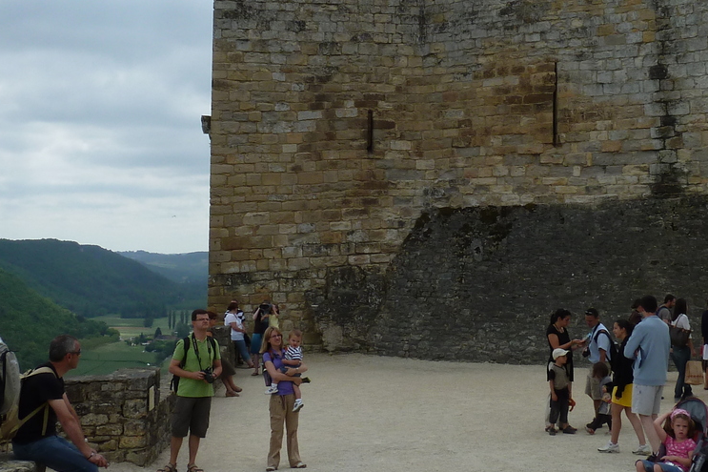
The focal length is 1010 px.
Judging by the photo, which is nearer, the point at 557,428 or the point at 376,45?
the point at 557,428

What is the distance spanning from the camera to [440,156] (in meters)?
16.4

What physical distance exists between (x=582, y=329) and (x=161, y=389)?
276 inches

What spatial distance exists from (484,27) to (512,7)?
0.56m

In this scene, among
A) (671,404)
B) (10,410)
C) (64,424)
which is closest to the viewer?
(10,410)

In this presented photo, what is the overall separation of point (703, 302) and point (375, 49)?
6621 millimetres

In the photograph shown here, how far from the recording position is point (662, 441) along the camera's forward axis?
619cm

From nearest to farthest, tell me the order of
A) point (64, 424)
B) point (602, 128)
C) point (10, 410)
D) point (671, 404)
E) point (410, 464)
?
point (10, 410)
point (64, 424)
point (410, 464)
point (671, 404)
point (602, 128)

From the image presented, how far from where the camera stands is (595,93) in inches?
600

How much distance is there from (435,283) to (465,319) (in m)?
0.90

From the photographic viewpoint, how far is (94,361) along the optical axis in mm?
67220

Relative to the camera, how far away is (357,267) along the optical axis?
53.8 ft

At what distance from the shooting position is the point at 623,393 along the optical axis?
838 centimetres

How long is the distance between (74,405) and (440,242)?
864 cm

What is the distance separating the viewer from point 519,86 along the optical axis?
1575cm

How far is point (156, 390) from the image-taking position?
29.6 feet

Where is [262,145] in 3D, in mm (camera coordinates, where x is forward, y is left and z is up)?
(16279, 1468, 1474)

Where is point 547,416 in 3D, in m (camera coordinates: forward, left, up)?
(10.01, -1.91, -1.76)

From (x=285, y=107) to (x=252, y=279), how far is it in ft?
9.27

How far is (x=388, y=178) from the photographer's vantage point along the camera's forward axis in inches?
649

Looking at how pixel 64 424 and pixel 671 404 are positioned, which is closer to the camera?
pixel 64 424

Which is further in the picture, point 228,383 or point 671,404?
point 228,383

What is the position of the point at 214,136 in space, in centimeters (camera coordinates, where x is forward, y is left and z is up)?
(1622, 223, 161)
